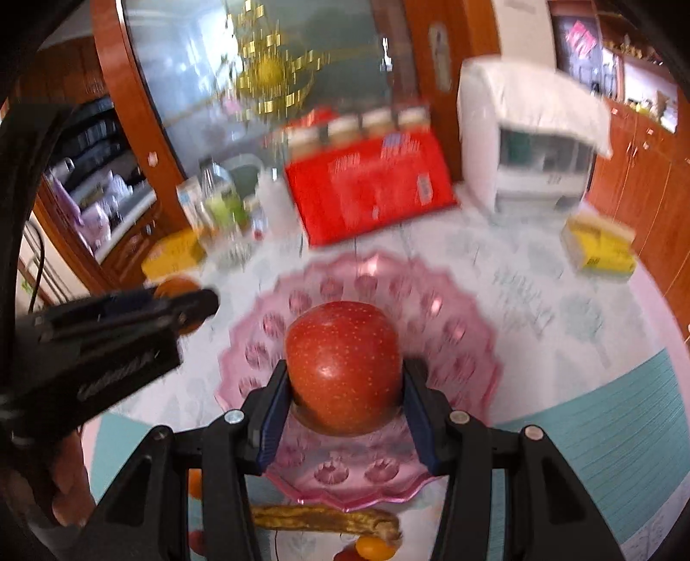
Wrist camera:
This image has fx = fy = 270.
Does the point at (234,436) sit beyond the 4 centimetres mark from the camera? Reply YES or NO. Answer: YES
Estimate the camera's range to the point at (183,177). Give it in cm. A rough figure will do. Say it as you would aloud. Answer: fifty-four centimetres
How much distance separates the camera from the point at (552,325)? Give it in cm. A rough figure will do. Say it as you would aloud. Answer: twenty-seven centimetres
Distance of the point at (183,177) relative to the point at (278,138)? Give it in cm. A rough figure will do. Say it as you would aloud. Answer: thirty-five centimetres
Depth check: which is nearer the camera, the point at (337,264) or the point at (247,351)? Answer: the point at (247,351)
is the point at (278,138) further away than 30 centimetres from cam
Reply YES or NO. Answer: YES
